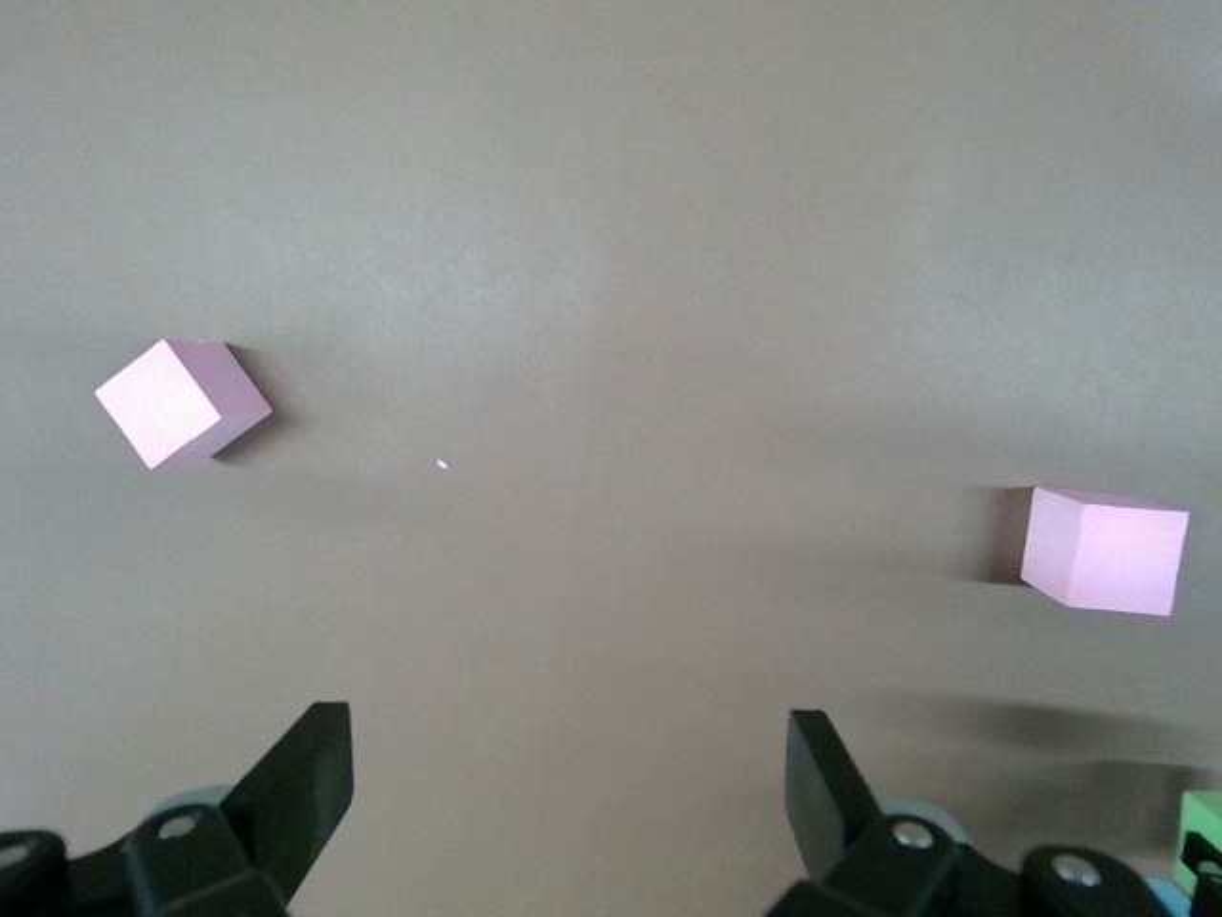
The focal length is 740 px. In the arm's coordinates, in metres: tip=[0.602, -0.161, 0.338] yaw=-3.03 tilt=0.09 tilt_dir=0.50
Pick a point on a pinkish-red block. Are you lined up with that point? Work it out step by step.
Pinkish-red block: at (180, 402)
Going straight down, the gripper lands at: (642, 496)
Gap right in the picture ≈ -0.283 m
Gap up in the picture ≈ 0.072 m
Picture right, in the arm's axes = (cos(yaw), sin(yaw)) = (cos(-3.03), sin(-3.03)) = (-0.994, -0.111)
Picture up, in the arm's axes = (-sin(yaw), cos(yaw)) = (0.111, -0.994)
Move = gap right × picture right + gap up × picture up = -0.283 × (-0.994, -0.111) + 0.072 × (0.111, -0.994) = (0.289, -0.040) m
Goal = tip + move = (0.602, -0.161) + (0.289, -0.040) = (0.891, -0.201) m
Length of the move = √(0.289² + (-0.040)²) = 0.292 m
Lined up (within 0.02 m)? 0.292 ≥ 0.02, so no
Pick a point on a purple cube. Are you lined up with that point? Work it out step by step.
Purple cube: at (1100, 553)
Going straight down, the gripper lands at: (642, 496)
Gap right in the picture ≈ 0.269 m
Gap up in the picture ≈ -0.025 m
Picture right, in the arm's axes = (cos(yaw), sin(yaw)) = (cos(-3.03), sin(-3.03)) = (-0.994, -0.111)
Picture up, in the arm's axes = (-sin(yaw), cos(yaw)) = (0.111, -0.994)
Move = gap right × picture right + gap up × picture up = 0.269 × (-0.994, -0.111) + (-0.025) × (0.111, -0.994) = (-0.270, -0.005) m
Goal = tip + move = (0.602, -0.161) + (-0.270, -0.005) = (0.332, -0.166) m
Length of the move = √((-0.270)² + (-0.005)²) = 0.270 m
Lined up (within 0.02 m)? 0.270 ≥ 0.02, so no
